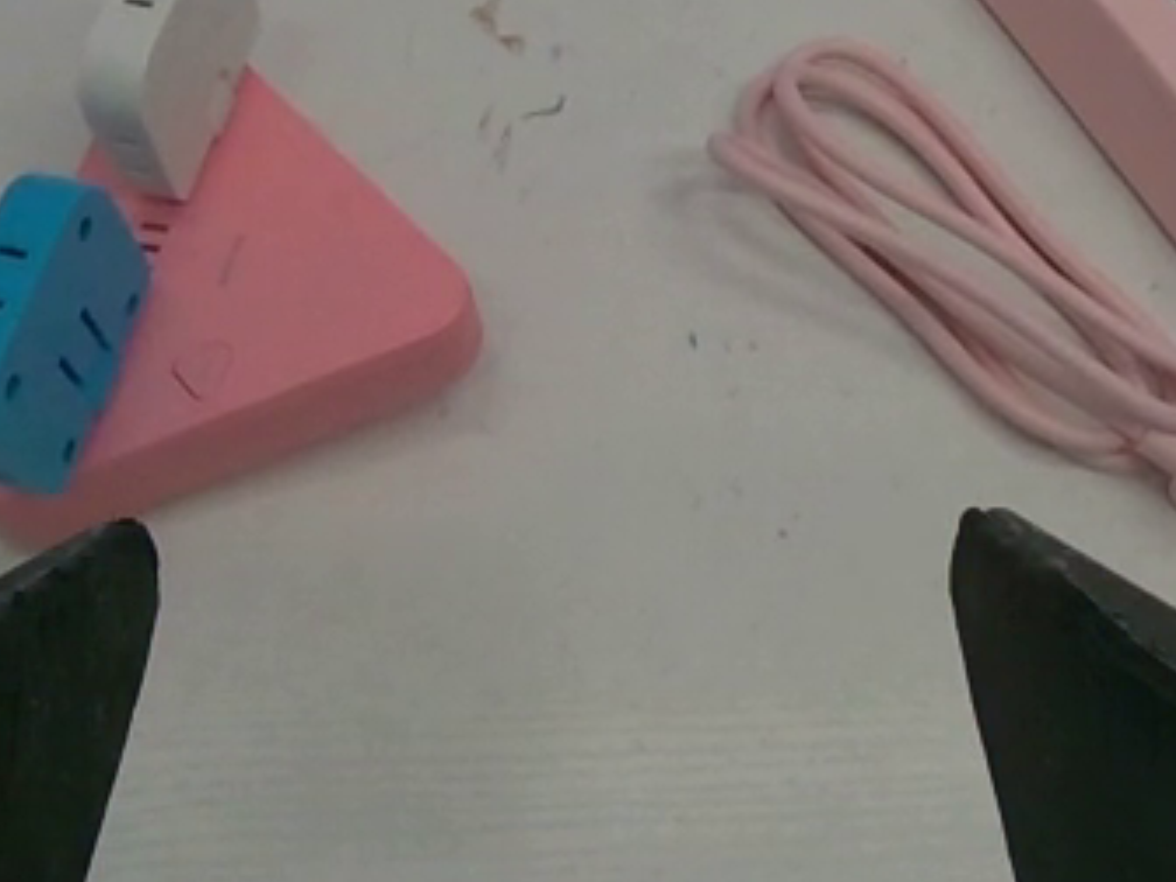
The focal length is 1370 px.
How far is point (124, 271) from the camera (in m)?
0.325
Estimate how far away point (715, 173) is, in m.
0.437
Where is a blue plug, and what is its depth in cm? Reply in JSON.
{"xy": [36, 323], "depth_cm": 29.1}
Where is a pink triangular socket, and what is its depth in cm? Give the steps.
Location: (309, 313)
Edge pixels: (96, 150), (251, 468)
Span in the image = √((251 − 96)² + (468 − 150)²) = 354 px
True span ≈ 9.5 cm
Depth = focal length × true span ÷ span in the image = 1370 × 9.5 ÷ 354 = 36.8 cm
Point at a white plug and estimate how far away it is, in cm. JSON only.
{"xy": [169, 43], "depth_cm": 32.5}
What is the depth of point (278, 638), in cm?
35.0
